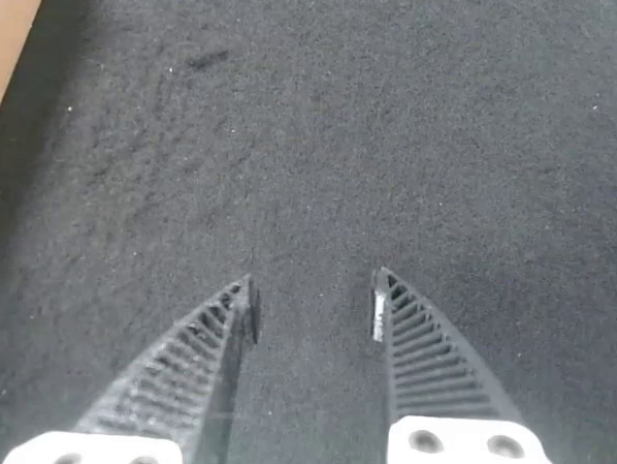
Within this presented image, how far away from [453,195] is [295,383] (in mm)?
97

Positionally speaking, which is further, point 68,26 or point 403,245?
point 68,26

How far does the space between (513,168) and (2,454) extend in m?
0.23

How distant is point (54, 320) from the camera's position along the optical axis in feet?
0.61

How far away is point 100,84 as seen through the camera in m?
0.21

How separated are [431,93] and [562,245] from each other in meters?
0.08

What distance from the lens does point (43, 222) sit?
19.7 centimetres

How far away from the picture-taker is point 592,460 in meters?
0.17

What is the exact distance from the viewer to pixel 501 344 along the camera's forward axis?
0.18 m

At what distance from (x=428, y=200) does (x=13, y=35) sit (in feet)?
0.63

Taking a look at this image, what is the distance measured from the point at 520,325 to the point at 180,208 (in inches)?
5.57

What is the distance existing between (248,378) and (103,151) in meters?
0.12

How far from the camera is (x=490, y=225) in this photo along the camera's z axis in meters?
0.19

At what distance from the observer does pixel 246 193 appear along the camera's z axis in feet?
0.64

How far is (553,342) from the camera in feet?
0.57

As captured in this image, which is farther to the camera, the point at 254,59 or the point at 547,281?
the point at 254,59

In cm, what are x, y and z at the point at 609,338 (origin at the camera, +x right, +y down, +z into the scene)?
(11.1, 3.9, 17.4)

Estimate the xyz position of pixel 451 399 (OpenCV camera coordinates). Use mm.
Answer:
(28, 33, 94)

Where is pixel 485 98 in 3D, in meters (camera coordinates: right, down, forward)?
(0.075, -0.056, 0.200)

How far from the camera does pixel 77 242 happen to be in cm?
19.4

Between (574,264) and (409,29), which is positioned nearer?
(574,264)
